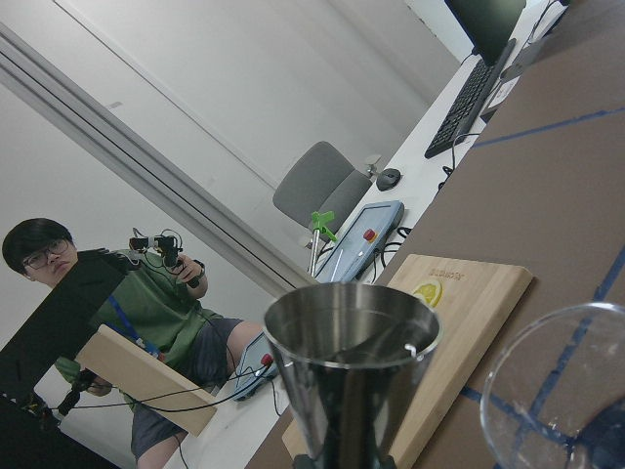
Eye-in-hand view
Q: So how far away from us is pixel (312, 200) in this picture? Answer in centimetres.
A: Maybe 239.4 centimetres.
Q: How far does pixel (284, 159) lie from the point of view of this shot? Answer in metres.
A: Its depth is about 2.712 metres.
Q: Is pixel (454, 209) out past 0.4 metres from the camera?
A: yes
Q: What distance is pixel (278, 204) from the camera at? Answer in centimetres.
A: About 237.8 centimetres.
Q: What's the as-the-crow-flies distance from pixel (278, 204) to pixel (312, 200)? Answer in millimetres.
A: Straight line: 176 millimetres.
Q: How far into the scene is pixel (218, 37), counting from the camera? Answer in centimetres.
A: The camera is 259.5 centimetres from pixel (218, 37).
